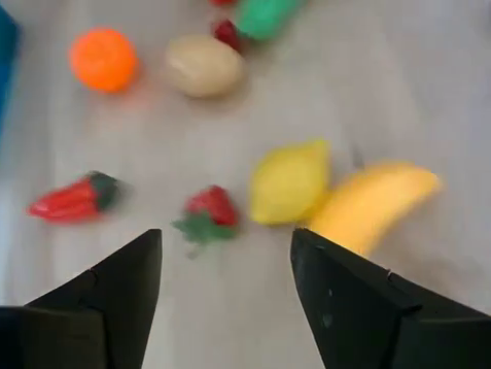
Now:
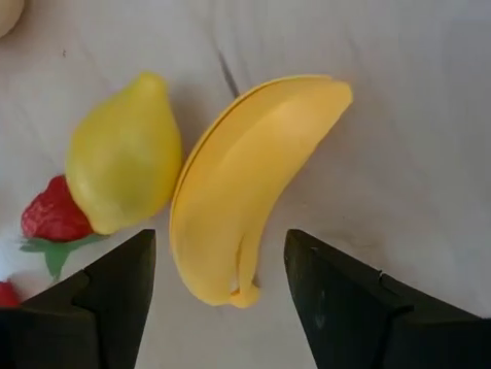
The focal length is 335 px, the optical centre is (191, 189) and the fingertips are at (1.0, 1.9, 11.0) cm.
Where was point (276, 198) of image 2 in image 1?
[385, 229]
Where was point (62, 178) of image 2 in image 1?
[218, 187]
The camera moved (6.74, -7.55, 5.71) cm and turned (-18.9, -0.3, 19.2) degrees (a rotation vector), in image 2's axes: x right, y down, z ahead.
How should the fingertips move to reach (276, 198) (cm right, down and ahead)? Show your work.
In image 1: (385, 229)
Lens distortion: small
Without the rotation = (385, 229) rotated by (18.9, 0.3, -19.2) degrees = (380, 48)
Shift in y = 48 - 198 = -150 px
Pixels from centre = 48 - 189 = -141 px
Depth = (focal length * move down - pixels from centre * move ahead) / shift = (335 * (-7.55) - (-141) * 5.71) / (-150) = (-2529.25 - (-805.11)) / (-150) = -1724.14 / (-150) = 11.5 cm
Right of the camera = (x - centre x) * depth / focal length = (276 - 191) * 11.5 / 335 = 2.9 cm
Down from the camera = (y - centre y) * depth / focal length = (198 - 189) * 11.5 / 335 = 0.3 cm
From the fingertips = (right, down, depth) - fingertips = (2.9, 0.3, 11.5) - (1.0, 1.9, 11.0) = (1.9, -1.6, 0.5) cm
Is that point where the fingertips would close? maybe
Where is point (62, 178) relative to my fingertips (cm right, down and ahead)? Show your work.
In image 1: (218, 187)
Lens distortion: small
Without the rotation = (218, 187) rotated by (18.9, 0.3, -19.2) degrees = (200, 64)
Shift in x = 200 - 62 = 138 px
Pixels from centre = 200 - 191 = 9 px
Depth = (focal length * move right - pixels from centre * move ahead) / shift = (335 * 6.74 - 9 * 5.71) / 138 = (2257.9 - 51.39) / 138 = 2206.51 / 138 = 16.0 cm
Right of the camera = (x - centre x) * depth / focal length = (62 - 191) * 16.0 / 335 = -6.2 cm
Down from the camera = (y - centre y) * depth / focal length = (178 - 189) * 16.0 / 335 = -0.5 cm
From the fingertips = (right, down, depth) - fingertips = (-6.2, -0.5, 16.0) - (1.0, 1.9, 11.0) = (-7.2, -2.4, 5.0) cm
Is that point where the fingertips would close? no
